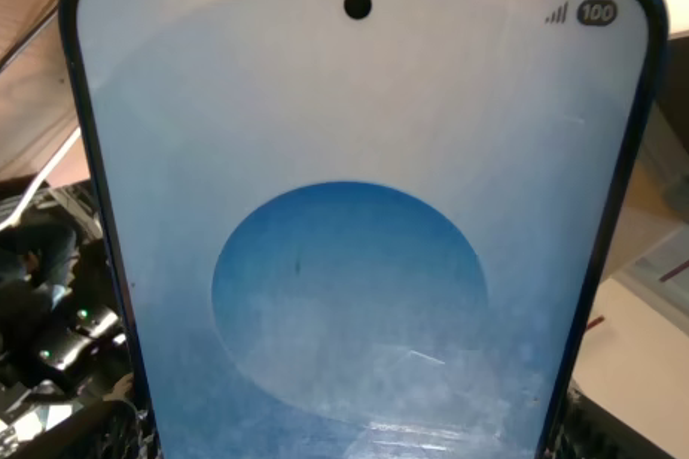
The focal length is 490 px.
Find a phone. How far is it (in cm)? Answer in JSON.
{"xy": [360, 127], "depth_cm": 6.8}
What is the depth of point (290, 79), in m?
0.066
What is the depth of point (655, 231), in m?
0.964
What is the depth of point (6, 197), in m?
0.574
